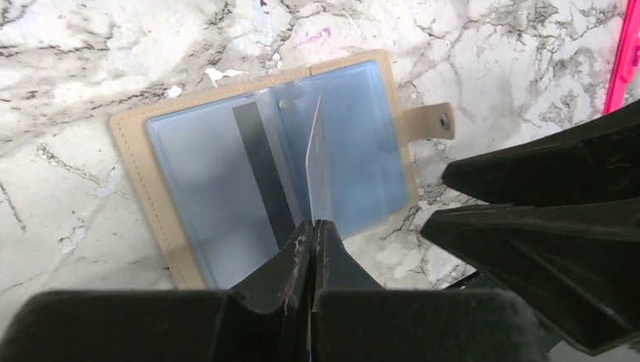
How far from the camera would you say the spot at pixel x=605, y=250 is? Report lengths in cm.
around 12 cm
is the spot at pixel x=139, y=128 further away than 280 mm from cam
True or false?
false
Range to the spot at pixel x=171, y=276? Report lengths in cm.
around 18 cm
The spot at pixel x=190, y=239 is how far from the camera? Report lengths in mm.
around 175 mm
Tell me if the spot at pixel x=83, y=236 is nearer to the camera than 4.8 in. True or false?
false
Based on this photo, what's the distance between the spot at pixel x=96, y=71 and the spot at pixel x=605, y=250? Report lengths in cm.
around 21 cm
